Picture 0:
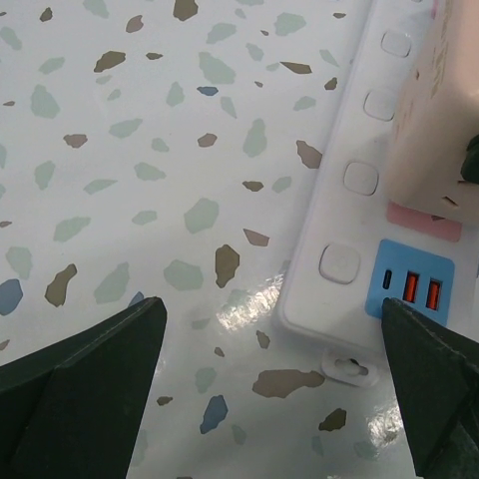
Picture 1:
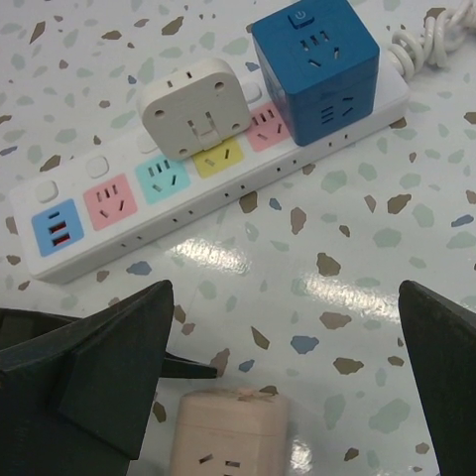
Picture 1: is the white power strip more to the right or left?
left

